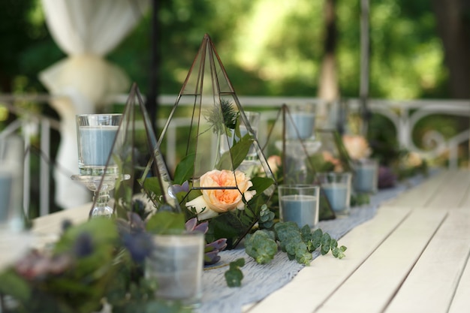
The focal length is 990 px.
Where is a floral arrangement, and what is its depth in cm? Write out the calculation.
Pixel: (224, 182)
Opposite edges: (227, 101), (228, 247)
Span in pixels = √((228 − 227)² + (247 − 101)²) = 146 px
True span ≈ 19.1 cm
Distance from the camera = focal length × true span ÷ span in pixels = 990 × 19.1 ÷ 146 = 129.5 cm
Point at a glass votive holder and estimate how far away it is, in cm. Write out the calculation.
Pixel: (177, 267)
Opposite edges: (175, 234), (180, 302)
Span in pixels = √((180 − 175)² + (302 − 234)²) = 68 px
True span ≈ 7.2 cm
Distance from the camera = focal length × true span ÷ span in pixels = 990 × 7.2 ÷ 68 = 104.8 cm
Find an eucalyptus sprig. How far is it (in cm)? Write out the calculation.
Pixel: (291, 243)
Opposite edges: (245, 242), (346, 248)
Span in pixels = √((346 − 245)² + (248 − 242)²) = 101 px
True span ≈ 13.3 cm
Distance from the camera = focal length × true span ÷ span in pixels = 990 × 13.3 ÷ 101 = 130.4 cm
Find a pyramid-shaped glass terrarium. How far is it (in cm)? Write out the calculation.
Pixel: (216, 151)
Opposite edges: (204, 36), (236, 245)
Span in pixels = √((236 − 204)² + (245 − 36)²) = 211 px
True span ≈ 27.7 cm
Distance from the camera = focal length × true span ÷ span in pixels = 990 × 27.7 ÷ 211 = 130.0 cm
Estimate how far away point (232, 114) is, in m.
1.300
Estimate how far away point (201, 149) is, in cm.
129.3
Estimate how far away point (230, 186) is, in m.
1.276
